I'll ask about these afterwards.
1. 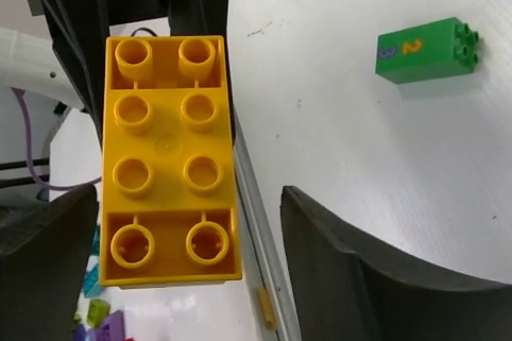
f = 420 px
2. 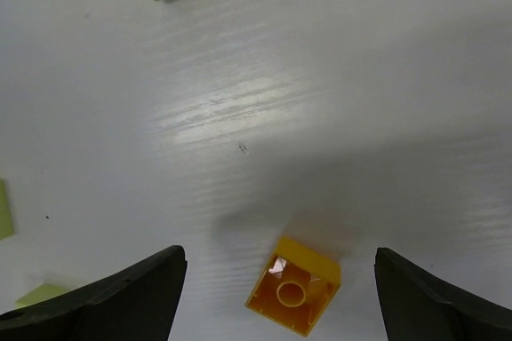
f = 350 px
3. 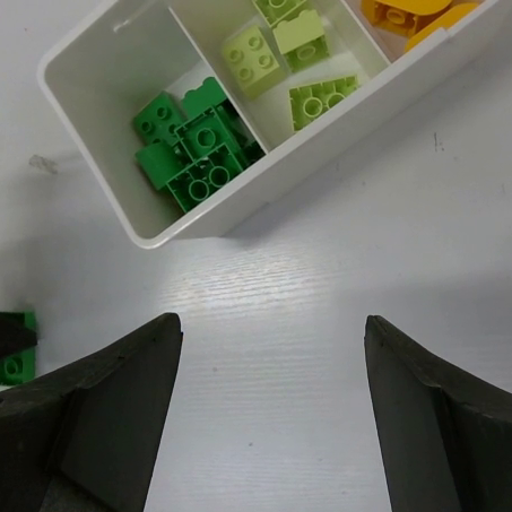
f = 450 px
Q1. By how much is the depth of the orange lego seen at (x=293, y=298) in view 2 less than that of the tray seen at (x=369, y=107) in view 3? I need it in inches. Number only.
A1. 4

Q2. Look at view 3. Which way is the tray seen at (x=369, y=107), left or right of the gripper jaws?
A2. right

